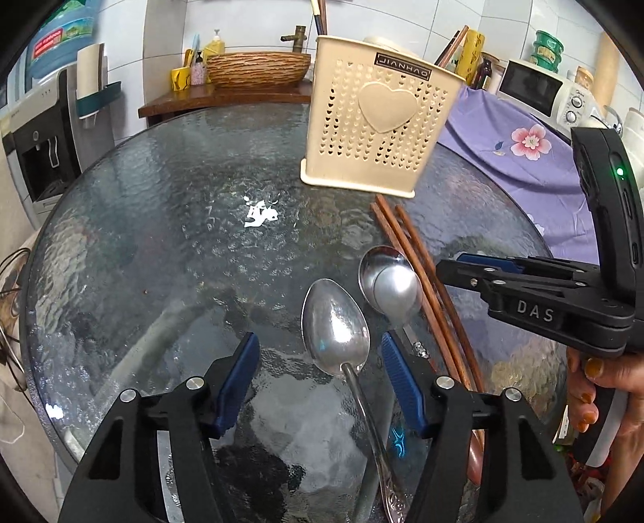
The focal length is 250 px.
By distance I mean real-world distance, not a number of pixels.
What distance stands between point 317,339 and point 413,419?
7.2cm

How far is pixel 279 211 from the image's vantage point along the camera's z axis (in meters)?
0.22

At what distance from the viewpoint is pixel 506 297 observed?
0.326 ft

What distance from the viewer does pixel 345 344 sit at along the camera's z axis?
4.96 inches

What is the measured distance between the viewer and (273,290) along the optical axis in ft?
0.53

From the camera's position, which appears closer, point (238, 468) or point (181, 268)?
point (238, 468)

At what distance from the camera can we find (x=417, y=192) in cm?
28.8

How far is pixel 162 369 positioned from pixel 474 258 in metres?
0.23

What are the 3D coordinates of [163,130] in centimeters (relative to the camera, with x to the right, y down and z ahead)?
(-30.0, -26.6, 34.2)

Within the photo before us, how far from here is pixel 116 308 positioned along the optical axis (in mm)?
128

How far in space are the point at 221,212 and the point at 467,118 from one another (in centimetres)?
100.1

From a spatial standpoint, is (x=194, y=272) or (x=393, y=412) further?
(x=194, y=272)

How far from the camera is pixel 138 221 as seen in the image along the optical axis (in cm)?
18.4

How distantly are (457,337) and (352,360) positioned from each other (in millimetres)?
86

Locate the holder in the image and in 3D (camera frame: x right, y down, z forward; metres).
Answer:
(378, 120), at (0.053, -0.139, 0.194)

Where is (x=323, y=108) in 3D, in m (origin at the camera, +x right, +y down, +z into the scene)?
(0.002, -0.145, 0.186)

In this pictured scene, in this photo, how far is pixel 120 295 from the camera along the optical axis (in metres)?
0.14

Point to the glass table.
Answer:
(141, 241)

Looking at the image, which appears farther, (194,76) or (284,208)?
(194,76)
